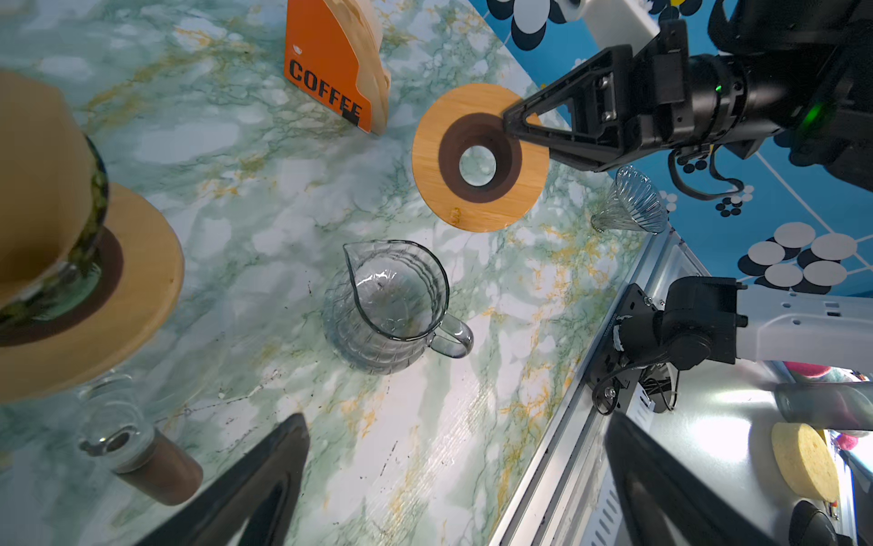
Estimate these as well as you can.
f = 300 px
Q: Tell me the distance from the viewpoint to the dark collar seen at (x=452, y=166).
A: About 9.1 inches
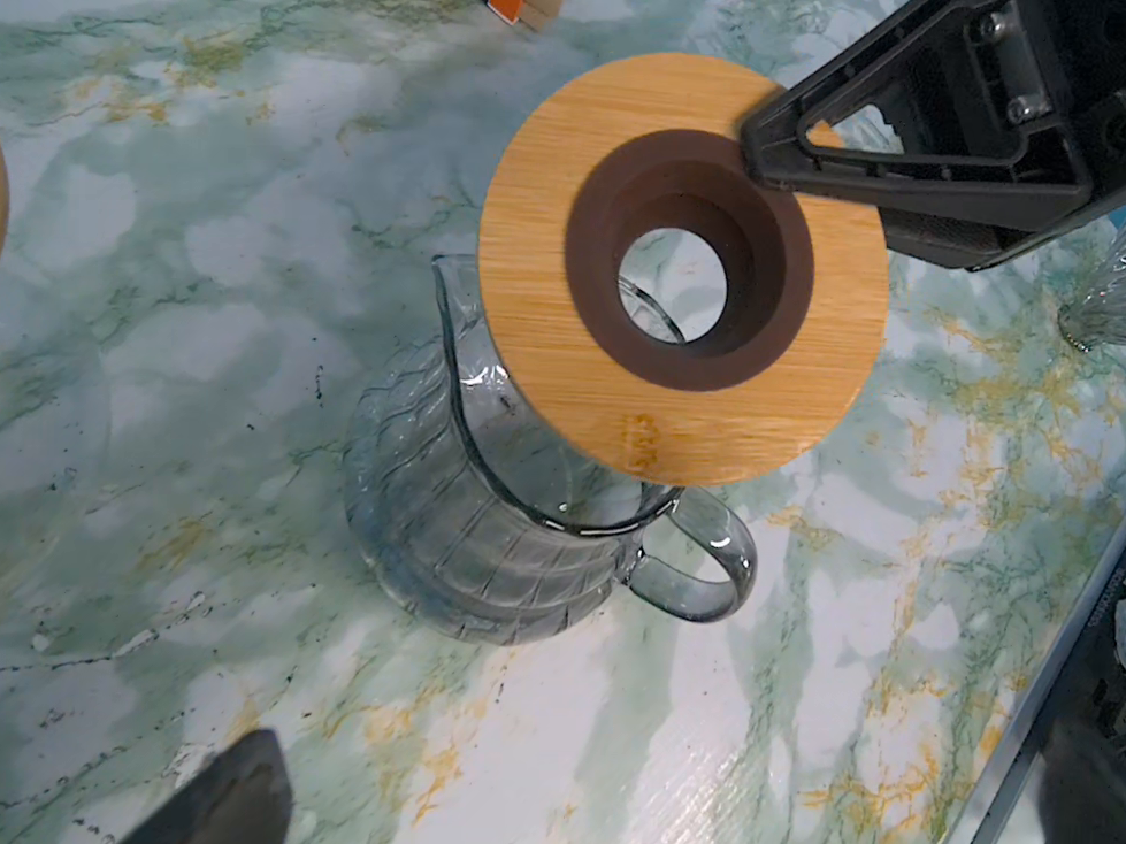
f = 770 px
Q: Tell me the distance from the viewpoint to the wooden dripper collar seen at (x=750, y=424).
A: About 7.2 inches
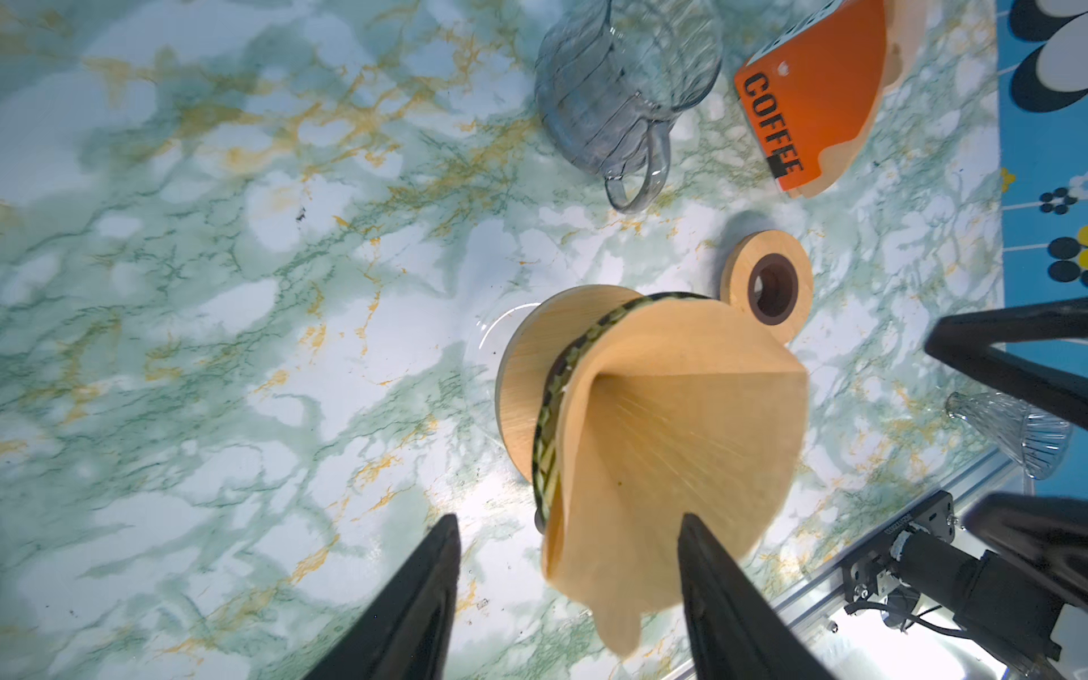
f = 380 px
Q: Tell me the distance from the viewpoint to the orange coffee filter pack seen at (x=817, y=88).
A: About 11.4 inches
